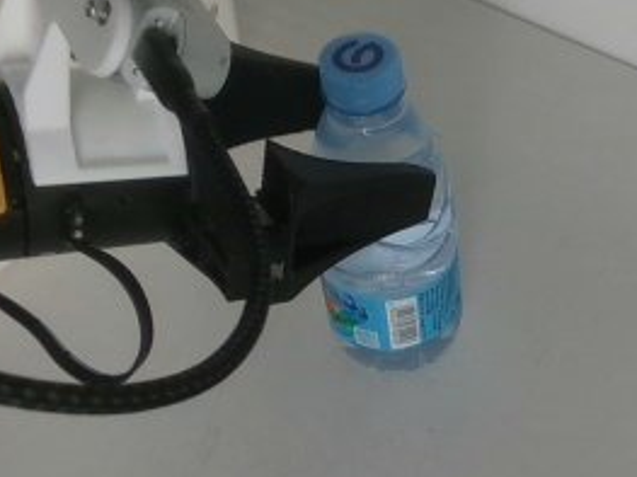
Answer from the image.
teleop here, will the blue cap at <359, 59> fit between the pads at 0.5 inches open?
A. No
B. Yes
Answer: A
